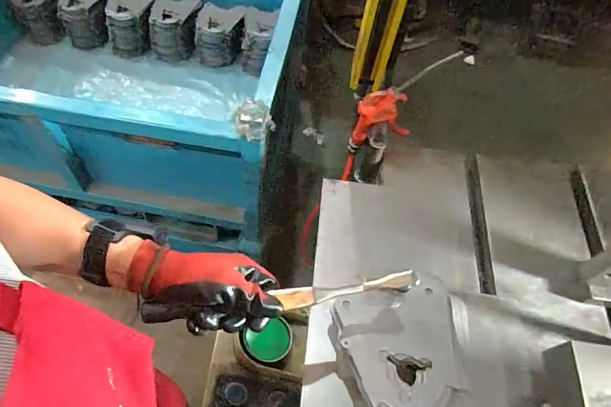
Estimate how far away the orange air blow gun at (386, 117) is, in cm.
65.6
